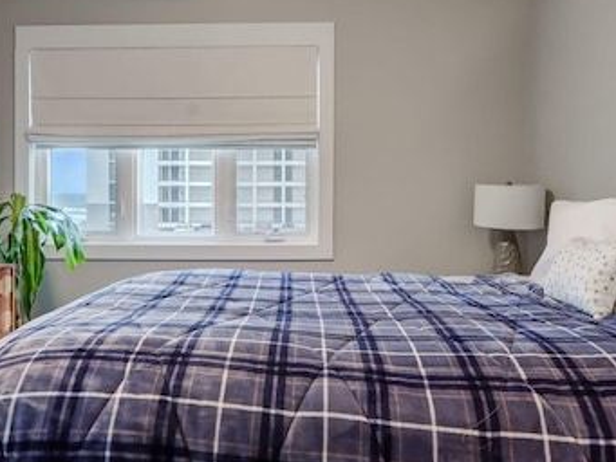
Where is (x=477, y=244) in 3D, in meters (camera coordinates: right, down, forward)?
(1.05, 0.07, 3.24)

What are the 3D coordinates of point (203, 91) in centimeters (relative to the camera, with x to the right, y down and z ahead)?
(-67, -89, 306)

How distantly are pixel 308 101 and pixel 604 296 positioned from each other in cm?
202

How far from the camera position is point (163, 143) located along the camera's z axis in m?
3.08

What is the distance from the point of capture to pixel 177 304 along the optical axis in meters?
1.61

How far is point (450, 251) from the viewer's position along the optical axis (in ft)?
10.6

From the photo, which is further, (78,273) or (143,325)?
(78,273)

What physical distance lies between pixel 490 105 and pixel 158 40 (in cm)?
212

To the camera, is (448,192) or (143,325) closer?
(143,325)

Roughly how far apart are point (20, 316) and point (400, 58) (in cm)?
275

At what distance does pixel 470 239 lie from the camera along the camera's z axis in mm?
3241

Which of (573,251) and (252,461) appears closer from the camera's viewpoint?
(252,461)

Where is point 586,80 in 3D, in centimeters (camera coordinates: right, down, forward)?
(138, -76, 254)

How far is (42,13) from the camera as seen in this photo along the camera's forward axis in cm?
300

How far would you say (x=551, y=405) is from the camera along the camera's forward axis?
1094 mm

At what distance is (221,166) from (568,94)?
80.2 inches

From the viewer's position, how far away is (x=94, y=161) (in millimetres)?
3191

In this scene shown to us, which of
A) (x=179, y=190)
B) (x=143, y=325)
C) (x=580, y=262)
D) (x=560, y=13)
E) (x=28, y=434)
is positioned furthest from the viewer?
(x=179, y=190)

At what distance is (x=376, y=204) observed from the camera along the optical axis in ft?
10.5

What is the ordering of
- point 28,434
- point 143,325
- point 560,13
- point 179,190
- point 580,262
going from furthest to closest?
1. point 179,190
2. point 560,13
3. point 580,262
4. point 143,325
5. point 28,434

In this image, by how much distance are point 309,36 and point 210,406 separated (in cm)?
255

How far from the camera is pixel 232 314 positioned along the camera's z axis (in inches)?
59.2

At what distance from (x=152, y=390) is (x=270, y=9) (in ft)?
8.58
